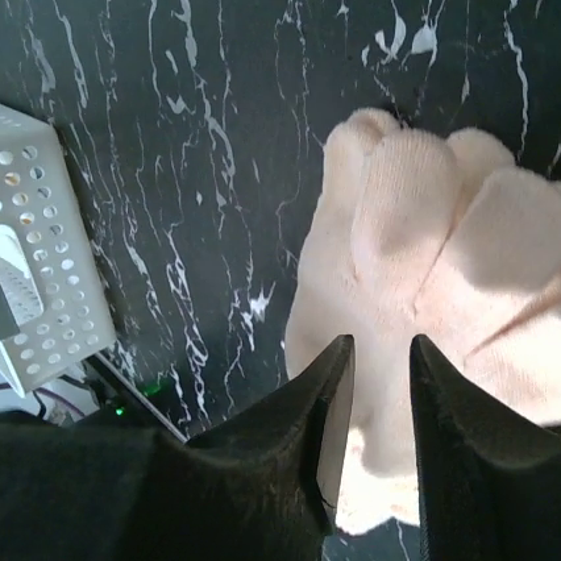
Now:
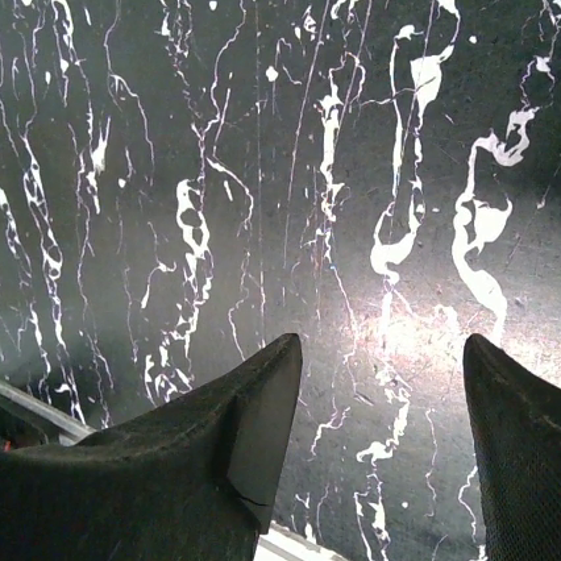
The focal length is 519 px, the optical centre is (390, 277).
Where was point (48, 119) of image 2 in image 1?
[197, 235]
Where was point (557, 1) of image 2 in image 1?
out of view
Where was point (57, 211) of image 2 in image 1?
[204, 317]
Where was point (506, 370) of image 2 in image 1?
on the gripper
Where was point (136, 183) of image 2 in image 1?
hidden
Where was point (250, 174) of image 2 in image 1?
hidden
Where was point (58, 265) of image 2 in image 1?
[203, 356]
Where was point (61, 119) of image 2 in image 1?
[213, 245]
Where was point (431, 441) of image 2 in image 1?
out of view
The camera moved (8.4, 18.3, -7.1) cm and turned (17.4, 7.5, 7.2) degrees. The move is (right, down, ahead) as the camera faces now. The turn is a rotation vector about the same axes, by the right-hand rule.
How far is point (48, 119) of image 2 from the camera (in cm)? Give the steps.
In image 1: (197, 235)
Lens distortion: too large to triangulate
Depth ≈ 33.8 cm
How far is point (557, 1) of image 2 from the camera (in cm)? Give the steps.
In image 1: out of view, so can't triangulate
Depth ≈ 17.4 cm
